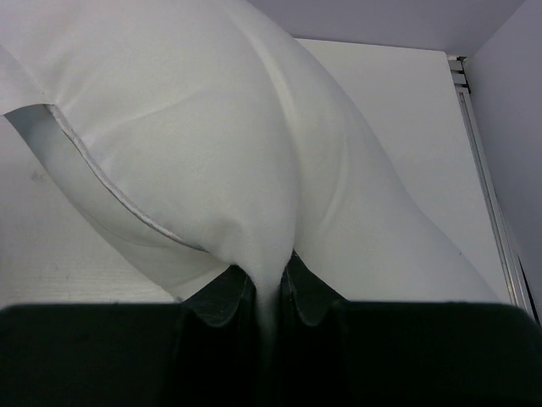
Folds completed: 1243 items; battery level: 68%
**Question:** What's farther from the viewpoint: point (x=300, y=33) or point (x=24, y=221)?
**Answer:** point (x=300, y=33)

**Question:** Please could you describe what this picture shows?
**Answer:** A dark gripper at the bottom of the view is pinching a soft white piece of fabric, which bulges out above a pale flat surface.

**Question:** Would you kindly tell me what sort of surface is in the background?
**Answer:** A pale, flat surface

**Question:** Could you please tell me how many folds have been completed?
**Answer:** 1243 items

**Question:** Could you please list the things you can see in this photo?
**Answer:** I can see a piece of white fabric, the dark jaws of a gripper, a pale flat surface and a light-coloured metallic strip along its right side.

